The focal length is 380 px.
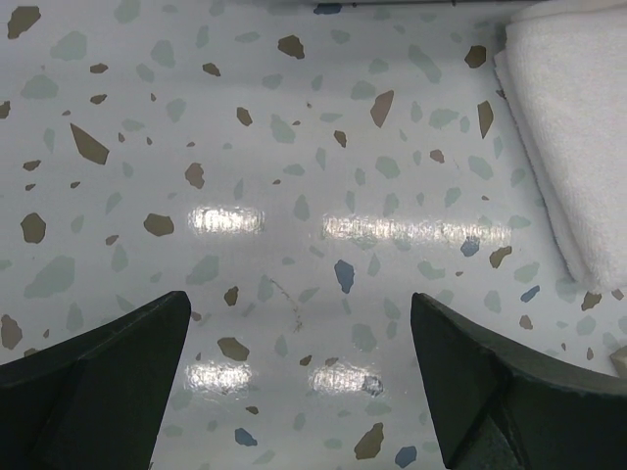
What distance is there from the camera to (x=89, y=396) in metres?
0.083

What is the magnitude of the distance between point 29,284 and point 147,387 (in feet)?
0.584

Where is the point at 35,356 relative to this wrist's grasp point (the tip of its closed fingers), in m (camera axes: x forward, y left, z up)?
(-0.064, 0.055, -0.002)

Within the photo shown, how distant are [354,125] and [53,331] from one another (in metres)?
0.231

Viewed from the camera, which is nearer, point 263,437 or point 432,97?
point 263,437

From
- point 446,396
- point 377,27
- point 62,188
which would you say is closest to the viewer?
point 446,396

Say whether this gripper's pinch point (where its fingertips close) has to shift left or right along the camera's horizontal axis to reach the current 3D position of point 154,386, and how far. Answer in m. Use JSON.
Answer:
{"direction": "left", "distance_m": 0.042}

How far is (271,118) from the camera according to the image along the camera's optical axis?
0.253 metres

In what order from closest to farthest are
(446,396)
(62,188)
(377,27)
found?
(446,396), (62,188), (377,27)

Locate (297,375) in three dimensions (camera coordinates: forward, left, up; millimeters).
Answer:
(244, 14, -88)

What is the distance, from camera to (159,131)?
246 millimetres

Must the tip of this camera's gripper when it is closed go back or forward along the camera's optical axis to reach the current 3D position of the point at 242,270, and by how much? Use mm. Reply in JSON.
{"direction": "forward", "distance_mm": 97}

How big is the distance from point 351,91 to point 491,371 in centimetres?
22.0

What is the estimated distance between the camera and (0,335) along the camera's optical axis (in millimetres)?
230

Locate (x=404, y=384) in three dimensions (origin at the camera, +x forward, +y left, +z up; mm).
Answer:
(250, -55, -96)

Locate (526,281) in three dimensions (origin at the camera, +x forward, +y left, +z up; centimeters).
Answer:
(26.2, -14.3, -3.0)

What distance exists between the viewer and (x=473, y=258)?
0.259 metres

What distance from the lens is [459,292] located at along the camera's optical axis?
10.12 inches

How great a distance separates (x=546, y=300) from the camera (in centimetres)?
26.2

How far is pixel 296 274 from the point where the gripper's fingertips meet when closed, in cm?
10.0

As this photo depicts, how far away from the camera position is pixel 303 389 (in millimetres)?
244

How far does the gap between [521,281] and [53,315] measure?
1.002ft

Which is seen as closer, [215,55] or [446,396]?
[446,396]

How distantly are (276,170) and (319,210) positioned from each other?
0.125 feet

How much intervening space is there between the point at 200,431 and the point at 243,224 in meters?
0.132

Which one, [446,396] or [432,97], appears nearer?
[446,396]

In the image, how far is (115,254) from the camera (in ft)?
0.783
